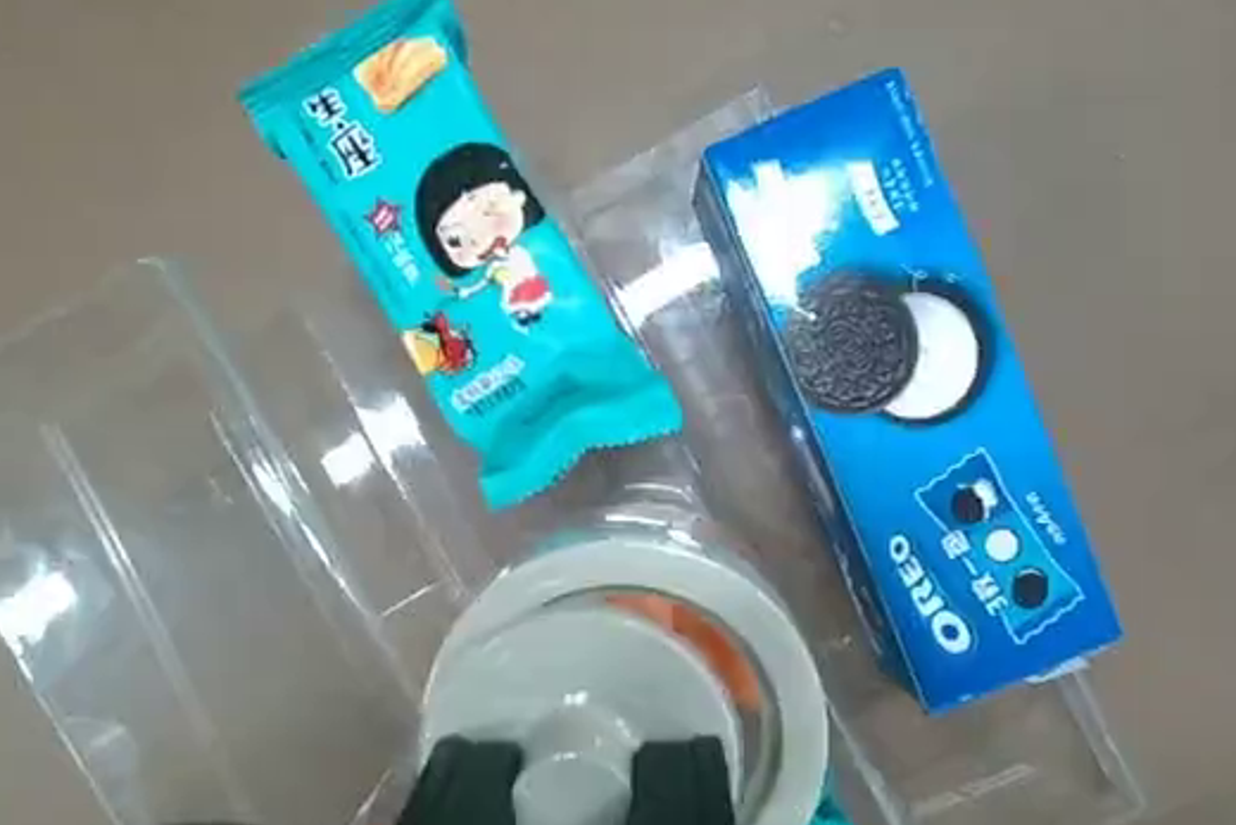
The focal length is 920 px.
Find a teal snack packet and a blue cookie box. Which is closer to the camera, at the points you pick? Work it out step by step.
Teal snack packet: pixel (531, 367), depth ≈ 21.9 cm
Blue cookie box: pixel (833, 186), depth ≈ 25.6 cm
Comparison: 21.9 < 25.6
Answer: teal snack packet
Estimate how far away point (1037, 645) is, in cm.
26.2
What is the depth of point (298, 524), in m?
0.347
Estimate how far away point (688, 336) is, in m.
0.341
